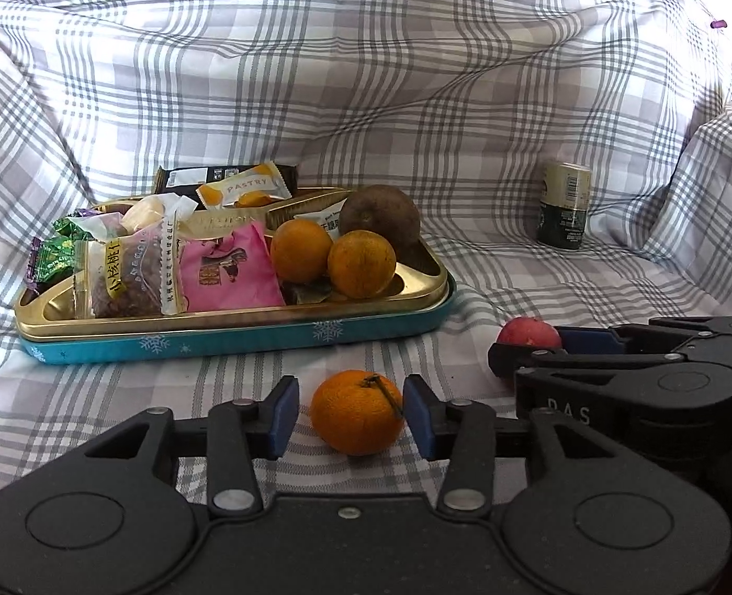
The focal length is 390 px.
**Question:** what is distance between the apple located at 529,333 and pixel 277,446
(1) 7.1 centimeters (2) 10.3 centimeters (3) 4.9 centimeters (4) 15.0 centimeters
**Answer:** 4

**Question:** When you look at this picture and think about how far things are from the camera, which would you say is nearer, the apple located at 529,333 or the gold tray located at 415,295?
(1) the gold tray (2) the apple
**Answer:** 2

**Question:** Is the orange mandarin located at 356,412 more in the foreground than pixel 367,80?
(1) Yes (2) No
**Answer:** 1

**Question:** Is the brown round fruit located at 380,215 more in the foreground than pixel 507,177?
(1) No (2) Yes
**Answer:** 2

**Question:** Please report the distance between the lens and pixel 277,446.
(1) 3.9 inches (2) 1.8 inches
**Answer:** 1

